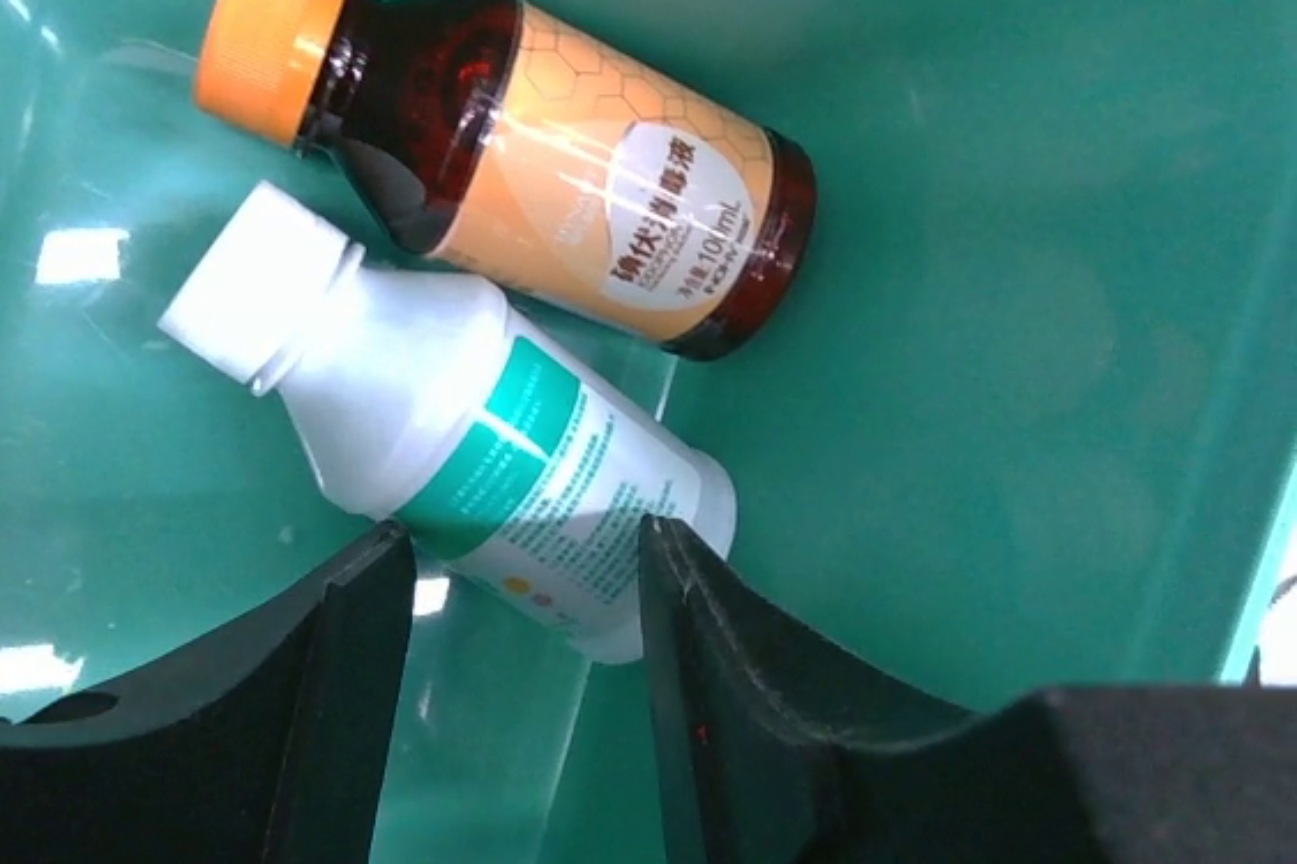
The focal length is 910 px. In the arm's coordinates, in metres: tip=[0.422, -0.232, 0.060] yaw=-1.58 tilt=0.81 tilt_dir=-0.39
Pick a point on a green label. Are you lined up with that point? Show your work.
Green label: at (484, 480)
Spot straight below the gripper: (524, 536)
Error right in the picture ≈ -0.009 m
Error up in the picture ≈ 0.012 m
Picture right, in the arm's axes = (cos(yaw), sin(yaw)) = (cos(-1.58), sin(-1.58)) = (-0.009, -1.000)
Picture up, in the arm's axes = (-sin(yaw), cos(yaw)) = (1.000, -0.009)
Move = error right × picture right + error up × picture up = -0.009 × (-0.009, -1.000) + 0.012 × (1.000, -0.009) = (0.012, 0.009) m
Goal = tip + move = (0.422, -0.232) + (0.012, 0.009) = (0.434, -0.223) m
Length of the move = √(0.012² + 0.009²) = 0.015 m
Lined up (within 0.02 m)? 0.015 < 0.02, so yes
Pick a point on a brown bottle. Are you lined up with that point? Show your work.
Brown bottle: at (521, 153)
Spot straight below the gripper: (524, 536)
Error right in the picture ≈ -0.002 m
Error up in the picture ≈ 0.061 m
Picture right, in the arm's axes = (cos(yaw), sin(yaw)) = (cos(-1.58), sin(-1.58)) = (-0.009, -1.000)
Picture up, in the arm's axes = (-sin(yaw), cos(yaw)) = (1.000, -0.009)
Move = error right × picture right + error up × picture up = -0.002 × (-0.009, -1.000) + 0.061 × (1.000, -0.009) = (0.061, 0.001) m
Goal = tip + move = (0.422, -0.232) + (0.061, 0.001) = (0.483, -0.231) m
Length of the move = √(0.061² + 0.001²) = 0.061 m
Lined up (within 0.02 m)? 0.061 ≥ 0.02, so no
